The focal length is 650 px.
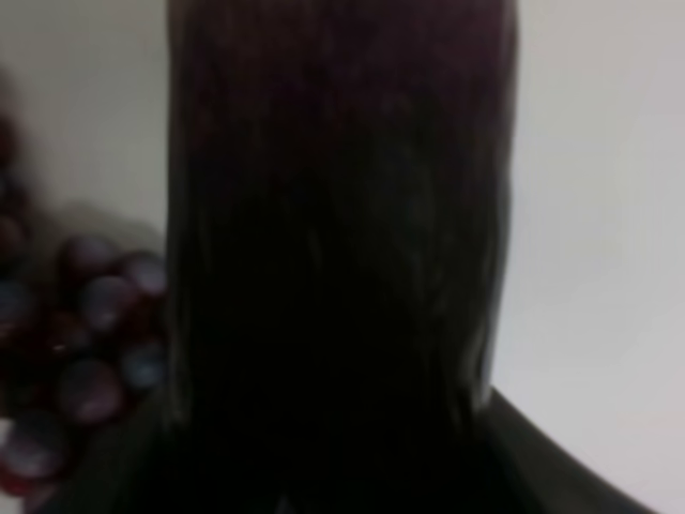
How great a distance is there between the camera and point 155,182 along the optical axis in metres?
0.23

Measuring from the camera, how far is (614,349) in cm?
25.5

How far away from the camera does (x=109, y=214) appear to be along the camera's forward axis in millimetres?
234

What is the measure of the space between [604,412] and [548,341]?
38 mm

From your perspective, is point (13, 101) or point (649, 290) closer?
point (13, 101)

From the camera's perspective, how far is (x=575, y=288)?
24.9cm

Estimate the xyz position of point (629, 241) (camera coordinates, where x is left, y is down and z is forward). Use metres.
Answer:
(-0.104, -0.011, 0.246)

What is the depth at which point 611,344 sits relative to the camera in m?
0.26

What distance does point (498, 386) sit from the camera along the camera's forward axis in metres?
0.26

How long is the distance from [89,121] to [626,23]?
0.618 feet

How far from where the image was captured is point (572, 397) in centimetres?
25.9

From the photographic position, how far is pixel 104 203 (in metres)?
0.23

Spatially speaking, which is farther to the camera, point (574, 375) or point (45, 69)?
point (574, 375)

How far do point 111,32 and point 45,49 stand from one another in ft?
0.07

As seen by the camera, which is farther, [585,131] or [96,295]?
[585,131]

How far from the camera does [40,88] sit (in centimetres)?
22.4

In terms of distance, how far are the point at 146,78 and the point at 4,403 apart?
0.375 ft

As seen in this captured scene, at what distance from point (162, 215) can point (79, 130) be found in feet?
0.13

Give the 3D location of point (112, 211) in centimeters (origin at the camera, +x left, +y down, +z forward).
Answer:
(8.4, -2.1, 23.4)

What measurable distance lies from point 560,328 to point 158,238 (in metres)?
0.15

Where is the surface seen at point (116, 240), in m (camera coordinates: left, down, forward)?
(0.083, -0.011, 0.235)
